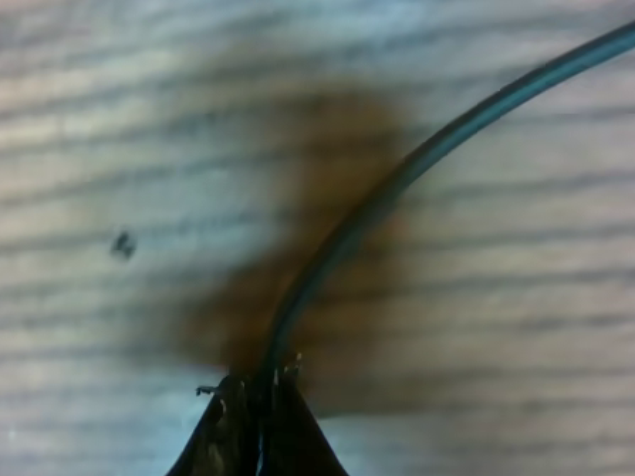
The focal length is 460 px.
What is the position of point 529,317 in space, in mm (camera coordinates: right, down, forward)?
(41, 16, 96)

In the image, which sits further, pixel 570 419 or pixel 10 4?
pixel 570 419

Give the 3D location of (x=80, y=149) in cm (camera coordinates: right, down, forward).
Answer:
(-4.6, -1.7, 8.4)

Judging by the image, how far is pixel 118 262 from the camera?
9.0 cm

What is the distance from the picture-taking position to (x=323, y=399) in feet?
0.323

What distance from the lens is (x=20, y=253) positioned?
89mm

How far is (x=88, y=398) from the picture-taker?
97 mm

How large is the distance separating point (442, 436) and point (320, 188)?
0.194 ft

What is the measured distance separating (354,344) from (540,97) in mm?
58

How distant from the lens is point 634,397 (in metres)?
0.100

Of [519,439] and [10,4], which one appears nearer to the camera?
[10,4]

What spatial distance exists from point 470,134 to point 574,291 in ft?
0.123

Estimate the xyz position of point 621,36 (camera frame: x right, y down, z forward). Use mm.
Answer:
(52, -35, 84)

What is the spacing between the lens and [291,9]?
80 millimetres

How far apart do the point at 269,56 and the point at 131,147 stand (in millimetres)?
31

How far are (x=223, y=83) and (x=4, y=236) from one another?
0.055 meters

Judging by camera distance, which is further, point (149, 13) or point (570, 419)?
point (570, 419)

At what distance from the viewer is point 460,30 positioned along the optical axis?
83 millimetres

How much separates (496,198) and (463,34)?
3.0 cm

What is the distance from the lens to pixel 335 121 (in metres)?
0.085

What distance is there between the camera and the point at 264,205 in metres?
0.088
